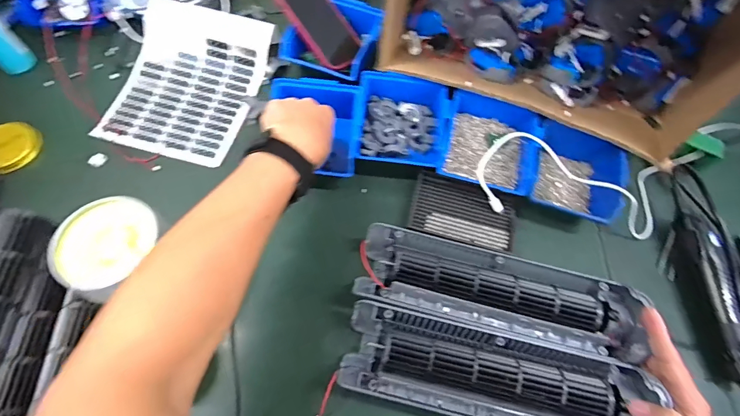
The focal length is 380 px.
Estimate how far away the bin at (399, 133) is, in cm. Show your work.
Endpoints: (402, 74), (402, 163)
Actual size: about 12.4 cm
Size in pixels = 163 - 74 = 89 px
Depth = focal length * actual size / size in pixels = 380 * 12.4 / 89 = 52.9 cm
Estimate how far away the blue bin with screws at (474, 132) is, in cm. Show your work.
Endpoints: (449, 129), (534, 152)
Actual size: about 12.0 cm
Size in pixels = sqrt((534 - 449)^2 + (152 - 129)^2) = 88 px
Depth = focal length * actual size / size in pixels = 380 * 12.0 / 88 = 51.8 cm
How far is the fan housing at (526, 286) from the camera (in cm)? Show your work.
Endpoints: (366, 244), (643, 329)
Actual size: about 32.9 cm
Size in pixels = sqrt((643 - 366)^2 + (329 - 244)^2) = 290 px
Depth = focal length * actual size / size in pixels = 380 * 32.9 / 290 = 43.1 cm
